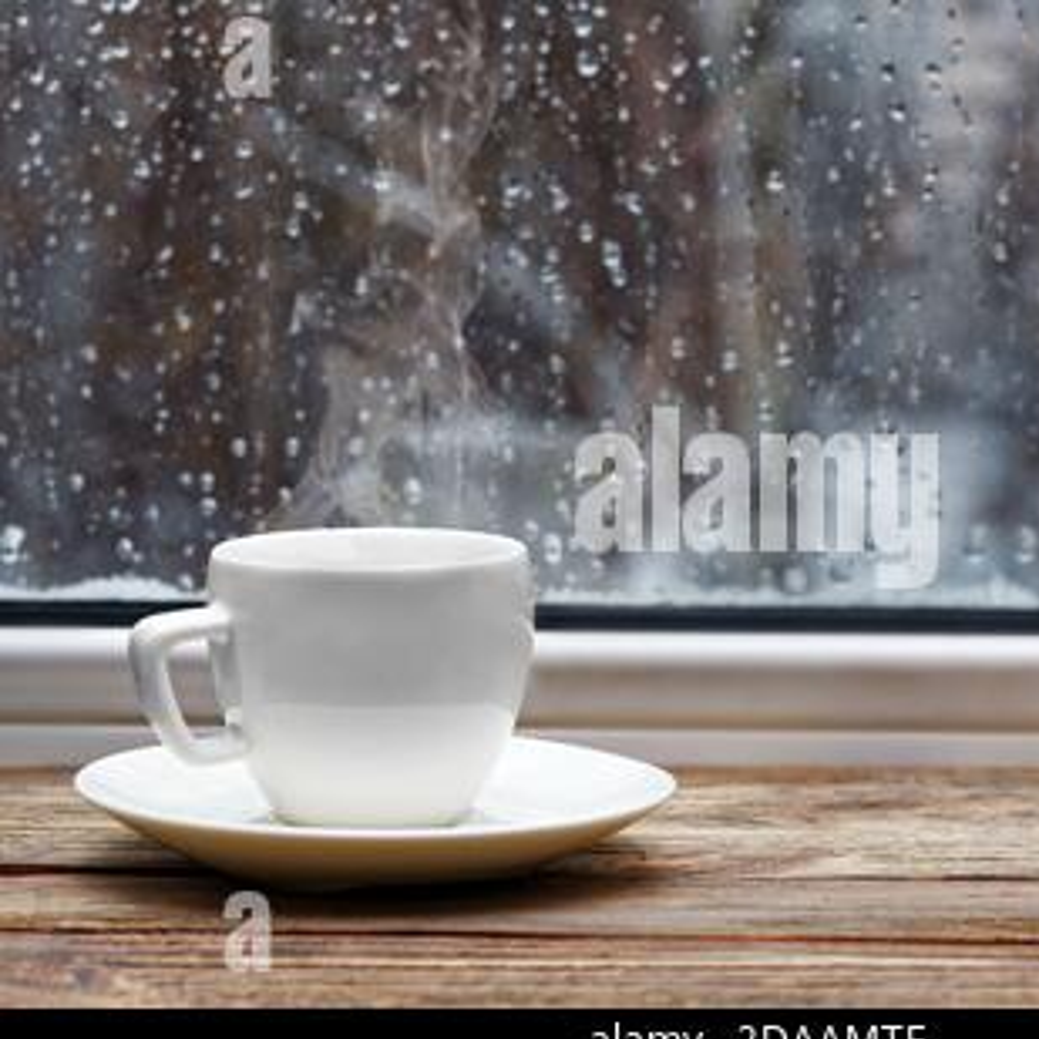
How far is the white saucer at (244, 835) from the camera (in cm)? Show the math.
Endpoints: (80, 797), (678, 786)
Physical size ≈ 14.8 cm
Size in the image = √((678 - 80)² + (797 - 786)²) = 598 px
Focal length ≈ 6240 px
Depth = focal length · physical size / size in the image = 6240 · 14.8 / 598 = 154.4 cm
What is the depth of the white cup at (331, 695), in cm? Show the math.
Endpoints: (128, 654), (533, 654)
Physical size ≈ 10.0 cm
Size in the image = 533 - 128 = 405 px
Depth = focal length · physical size / size in the image = 6240 · 10.0 / 405 = 154.1 cm
